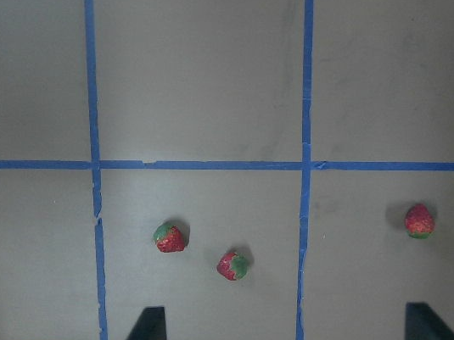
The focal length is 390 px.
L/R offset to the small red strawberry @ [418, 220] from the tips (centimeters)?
right 17.1 cm
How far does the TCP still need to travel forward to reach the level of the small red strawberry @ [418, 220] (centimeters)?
28.4 cm
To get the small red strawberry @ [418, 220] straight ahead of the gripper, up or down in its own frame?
down
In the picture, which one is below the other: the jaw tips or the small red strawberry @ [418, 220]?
the jaw tips
